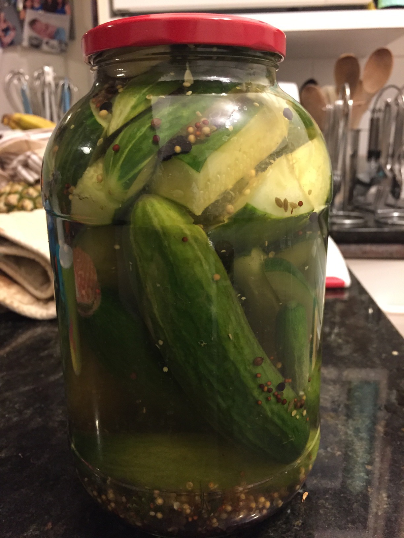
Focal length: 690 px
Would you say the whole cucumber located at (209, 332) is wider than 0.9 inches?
Yep.
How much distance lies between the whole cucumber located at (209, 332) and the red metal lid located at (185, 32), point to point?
6.1 inches.
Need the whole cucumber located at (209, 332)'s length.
6.2 inches.
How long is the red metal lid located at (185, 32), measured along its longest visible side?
4.0 inches.
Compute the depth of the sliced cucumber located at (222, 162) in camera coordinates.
13.9 inches.
